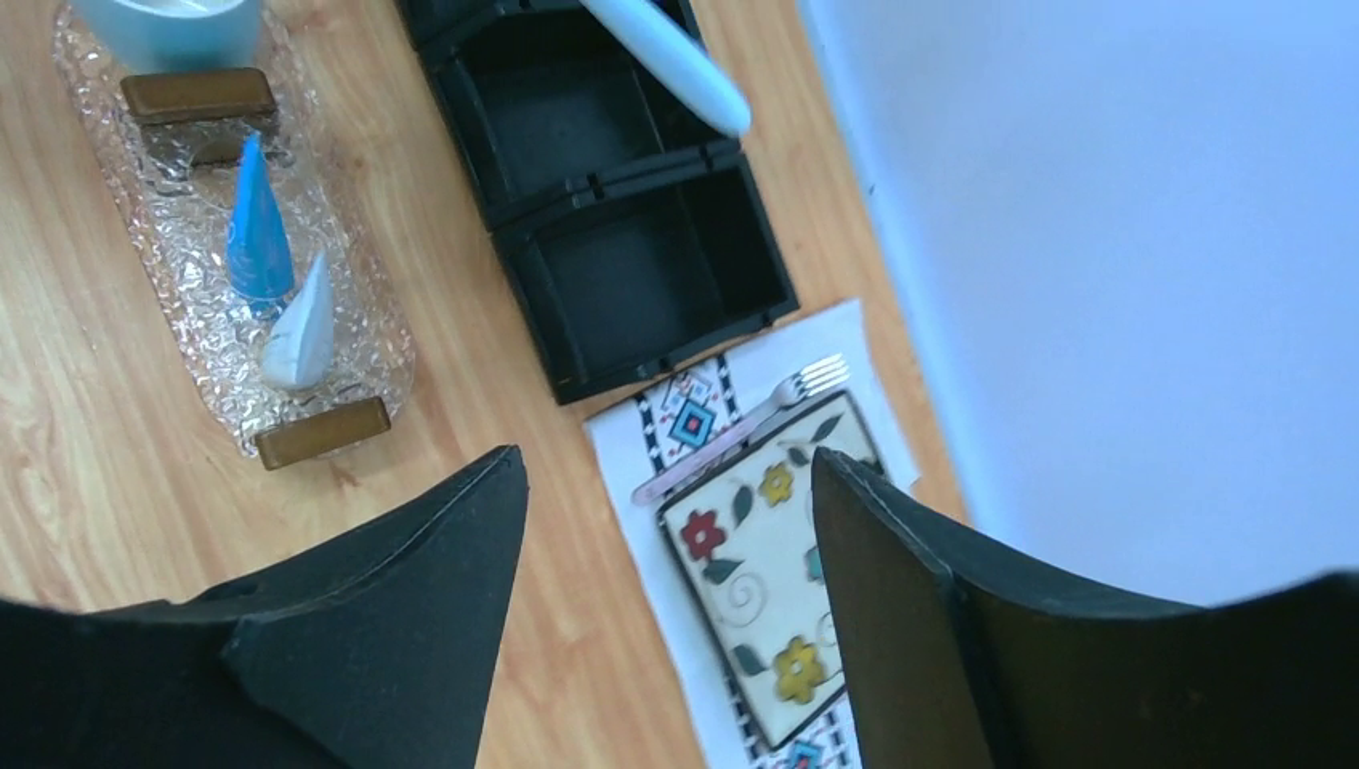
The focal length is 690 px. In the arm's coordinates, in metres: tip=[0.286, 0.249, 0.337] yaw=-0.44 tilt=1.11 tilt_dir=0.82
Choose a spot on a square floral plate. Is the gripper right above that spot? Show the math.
Square floral plate: at (737, 529)
Spot straight below the gripper: (400, 478)
Offset right in the picture ≈ 0.245 m
Offset up in the picture ≈ -0.039 m
Picture right, in the arm's axes = (cos(yaw), sin(yaw)) = (cos(-0.44), sin(-0.44)) = (0.905, -0.426)
Picture up, in the arm's axes = (-sin(yaw), cos(yaw)) = (0.426, 0.905)
Move = offset right × picture right + offset up × picture up = 0.245 × (0.905, -0.426) + (-0.039) × (0.426, 0.905) = (0.205, -0.140) m
New position = tip + move = (0.286, 0.249) + (0.205, -0.140) = (0.491, 0.109) m
Length of the move = √(0.205² + (-0.140)²) = 0.248 m
Lined up (within 0.02 m)? 0.248 ≥ 0.02, so no
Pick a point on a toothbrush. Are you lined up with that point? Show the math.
Toothbrush: at (648, 32)
Spot straight below the gripper: (400, 478)
Offset right in the picture ≈ 0.014 m
Offset up in the picture ≈ 0.121 m
Picture right, in the arm's axes = (cos(yaw), sin(yaw)) = (cos(-0.44), sin(-0.44)) = (0.905, -0.426)
Picture up, in the arm's axes = (-sin(yaw), cos(yaw)) = (0.426, 0.905)
Move = offset right × picture right + offset up × picture up = 0.014 × (0.905, -0.426) + 0.121 × (0.426, 0.905) = (0.064, 0.104) m
New position = tip + move = (0.286, 0.249) + (0.064, 0.104) = (0.350, 0.353) m
Length of the move = √(0.064² + 0.104²) = 0.122 m
Lined up (within 0.02 m)? 0.122 ≥ 0.02, so no
